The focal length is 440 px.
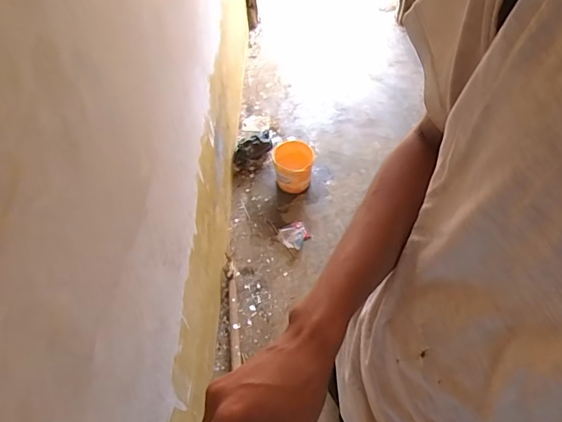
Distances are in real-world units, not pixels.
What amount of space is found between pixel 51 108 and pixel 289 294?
45.13 inches

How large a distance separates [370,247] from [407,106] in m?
1.610

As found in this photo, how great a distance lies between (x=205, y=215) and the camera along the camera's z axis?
125.1cm

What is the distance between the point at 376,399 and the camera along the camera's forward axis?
0.403 m

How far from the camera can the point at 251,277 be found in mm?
1542

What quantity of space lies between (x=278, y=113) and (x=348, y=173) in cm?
43.0

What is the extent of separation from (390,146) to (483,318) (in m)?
1.632

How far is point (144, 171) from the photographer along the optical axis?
756mm

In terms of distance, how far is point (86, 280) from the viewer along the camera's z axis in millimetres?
568

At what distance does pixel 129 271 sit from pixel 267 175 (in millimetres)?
1117

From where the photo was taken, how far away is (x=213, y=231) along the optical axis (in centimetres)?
132.6

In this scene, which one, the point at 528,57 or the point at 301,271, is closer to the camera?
the point at 528,57

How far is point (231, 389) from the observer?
32.6 cm

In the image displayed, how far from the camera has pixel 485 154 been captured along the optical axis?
0.869ft

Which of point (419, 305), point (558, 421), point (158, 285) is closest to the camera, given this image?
point (558, 421)

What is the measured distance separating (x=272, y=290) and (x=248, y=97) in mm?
921

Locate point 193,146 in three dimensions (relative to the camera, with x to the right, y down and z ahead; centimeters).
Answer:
(-22.9, -16.7, 113.4)

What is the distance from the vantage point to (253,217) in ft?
5.498

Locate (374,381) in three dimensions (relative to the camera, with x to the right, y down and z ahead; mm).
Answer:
(87, 158, 406)

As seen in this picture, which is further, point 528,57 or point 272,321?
point 272,321

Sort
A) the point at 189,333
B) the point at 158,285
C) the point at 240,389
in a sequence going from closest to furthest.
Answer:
the point at 240,389
the point at 158,285
the point at 189,333

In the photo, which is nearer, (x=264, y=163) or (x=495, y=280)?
(x=495, y=280)

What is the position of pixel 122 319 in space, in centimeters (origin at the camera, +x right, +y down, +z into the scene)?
(-24.4, 16.6, 67.1)
